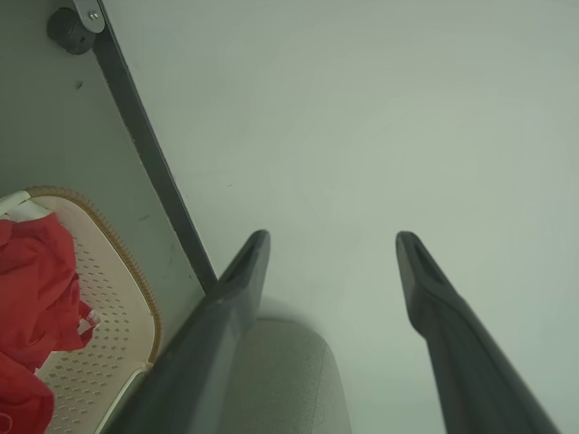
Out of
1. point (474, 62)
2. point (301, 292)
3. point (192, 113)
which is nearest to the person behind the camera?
point (474, 62)

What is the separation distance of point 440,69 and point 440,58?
0.02 metres

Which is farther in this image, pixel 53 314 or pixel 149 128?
pixel 149 128

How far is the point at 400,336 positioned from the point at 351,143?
54.6cm

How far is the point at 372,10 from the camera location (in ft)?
1.50

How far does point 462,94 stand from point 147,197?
0.65 metres

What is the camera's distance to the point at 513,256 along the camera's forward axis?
0.60 m

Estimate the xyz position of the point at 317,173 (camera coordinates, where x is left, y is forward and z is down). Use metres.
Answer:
(-0.059, 0.620, -0.087)

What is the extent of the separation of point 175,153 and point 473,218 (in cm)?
62.2

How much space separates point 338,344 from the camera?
2.863ft

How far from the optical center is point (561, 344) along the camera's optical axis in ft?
2.23

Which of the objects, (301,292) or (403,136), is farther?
(301,292)

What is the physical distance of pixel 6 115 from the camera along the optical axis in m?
0.47

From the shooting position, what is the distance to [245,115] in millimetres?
598

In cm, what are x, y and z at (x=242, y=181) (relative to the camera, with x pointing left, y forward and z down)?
(9.4, 67.4, -7.4)

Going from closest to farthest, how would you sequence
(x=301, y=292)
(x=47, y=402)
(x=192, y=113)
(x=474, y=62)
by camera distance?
(x=47, y=402) < (x=474, y=62) < (x=192, y=113) < (x=301, y=292)

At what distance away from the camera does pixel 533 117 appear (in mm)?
462

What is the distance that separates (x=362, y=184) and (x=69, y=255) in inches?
18.45

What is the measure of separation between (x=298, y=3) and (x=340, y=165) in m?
0.27

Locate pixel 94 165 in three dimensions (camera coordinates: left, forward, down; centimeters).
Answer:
(34.1, 59.6, -9.1)

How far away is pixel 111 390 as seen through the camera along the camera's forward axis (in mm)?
451

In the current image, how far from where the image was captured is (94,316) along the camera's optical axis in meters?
0.51

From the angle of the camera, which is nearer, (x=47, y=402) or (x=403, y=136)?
(x=47, y=402)
